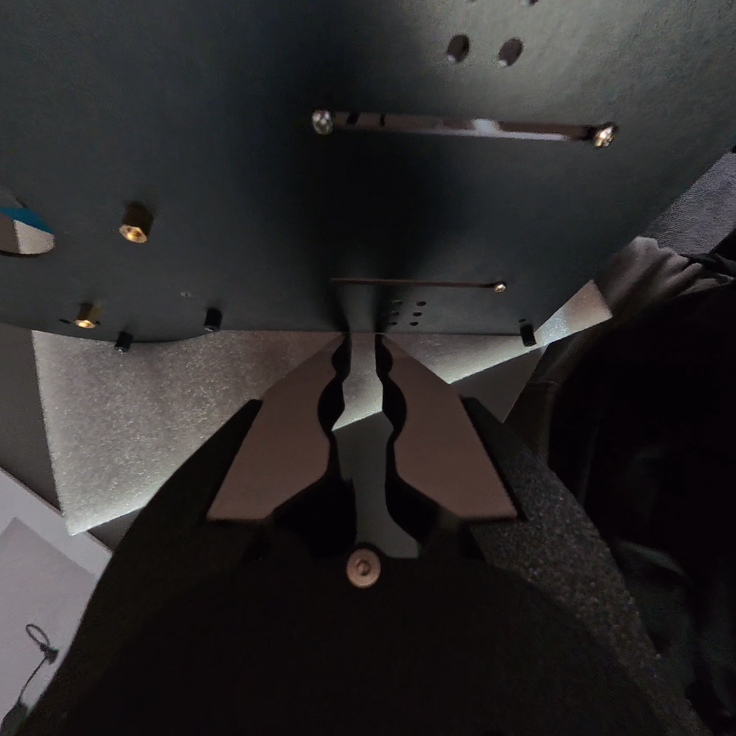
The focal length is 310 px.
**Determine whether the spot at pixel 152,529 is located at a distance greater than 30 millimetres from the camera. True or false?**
True

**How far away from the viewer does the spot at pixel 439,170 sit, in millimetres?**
80 millimetres

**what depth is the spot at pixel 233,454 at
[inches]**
3 inches

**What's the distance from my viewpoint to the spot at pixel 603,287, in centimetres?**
28 centimetres

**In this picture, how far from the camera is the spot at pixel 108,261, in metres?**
0.11 metres

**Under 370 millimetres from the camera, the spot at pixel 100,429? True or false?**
True

